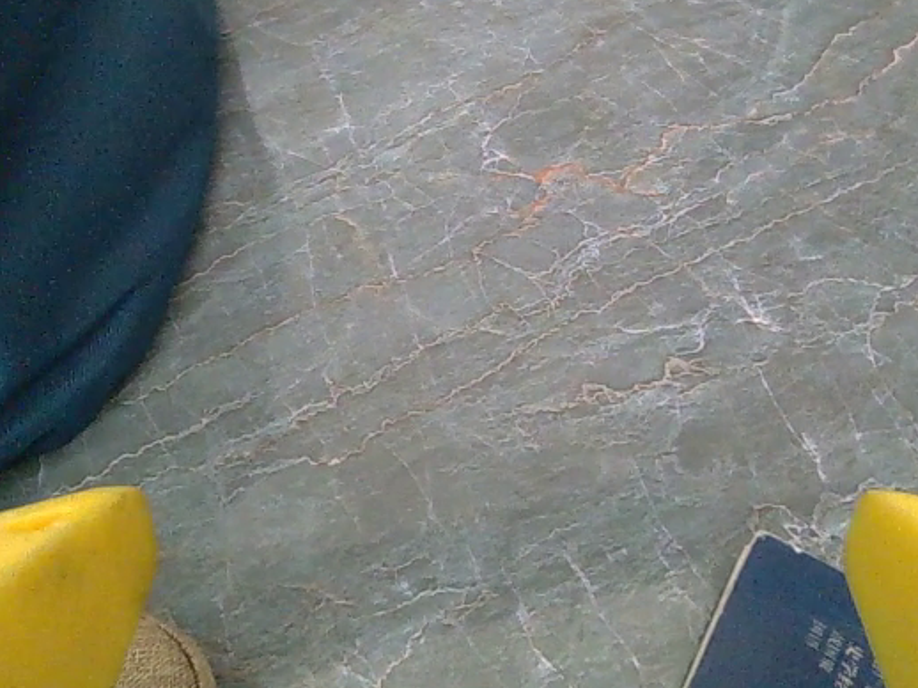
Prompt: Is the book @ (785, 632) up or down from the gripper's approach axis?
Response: down

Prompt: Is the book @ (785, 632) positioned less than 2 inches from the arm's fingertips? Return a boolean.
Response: false

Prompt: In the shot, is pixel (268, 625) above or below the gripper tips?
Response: below

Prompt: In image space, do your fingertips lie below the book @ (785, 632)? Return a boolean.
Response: false

